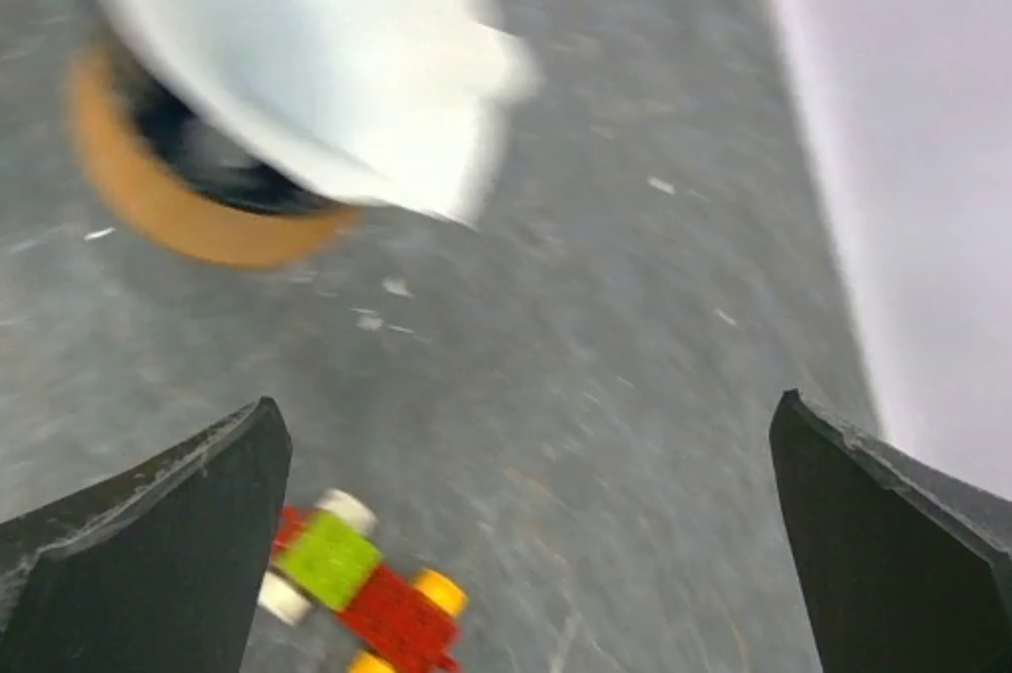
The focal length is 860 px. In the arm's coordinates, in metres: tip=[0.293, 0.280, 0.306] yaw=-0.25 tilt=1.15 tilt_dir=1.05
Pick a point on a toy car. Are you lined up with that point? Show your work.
Toy car: at (327, 568)
Spot straight below the gripper: (210, 458)
Error right in the picture: about 0.043 m
Error up in the picture: about -0.049 m
Picture right, in the arm's axes = (cos(yaw), sin(yaw)) = (cos(-0.25), sin(-0.25)) = (0.969, -0.247)
Picture up, in the arm's axes = (-sin(yaw), cos(yaw)) = (0.247, 0.969)
Move = error right * picture right + error up * picture up = 0.043 * (0.969, -0.247) + (-0.049) * (0.247, 0.969) = (0.030, -0.058) m
Target = tip + move = (0.293, 0.280) + (0.030, -0.058) = (0.323, 0.222) m
Distance to move = sqrt(0.030^2 + (-0.058)^2) = 0.065 m
Lined up (within 0.02 m)? 0.065 >= 0.02, so no
